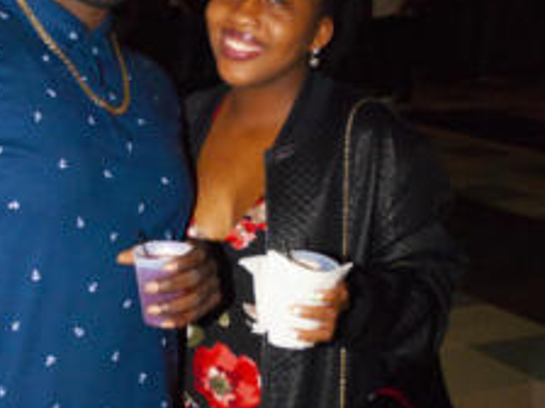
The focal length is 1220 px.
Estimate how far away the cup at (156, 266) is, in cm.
153.0
